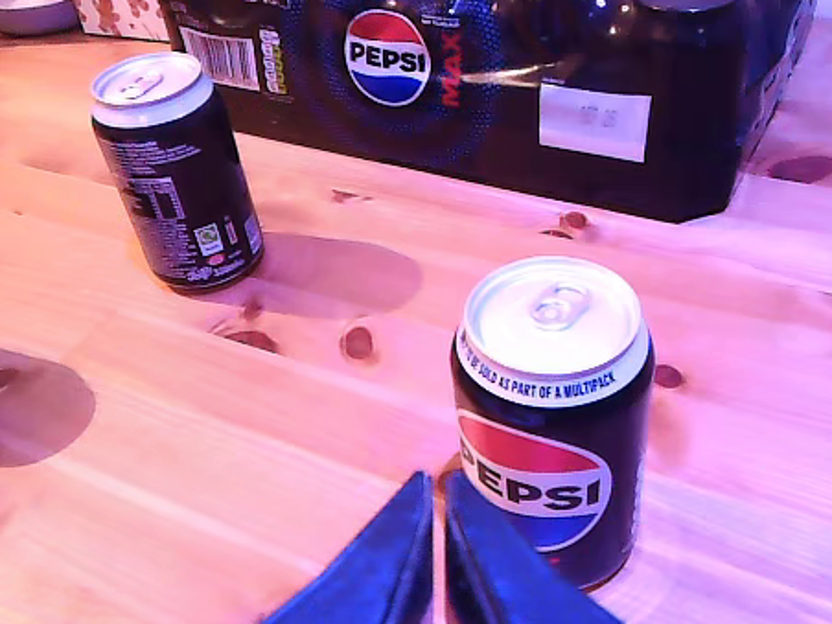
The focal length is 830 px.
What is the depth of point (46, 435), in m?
0.40
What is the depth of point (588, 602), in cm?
9.0
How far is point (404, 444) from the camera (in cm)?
37.2
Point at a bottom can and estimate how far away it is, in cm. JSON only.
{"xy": [553, 346], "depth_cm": 24.6}
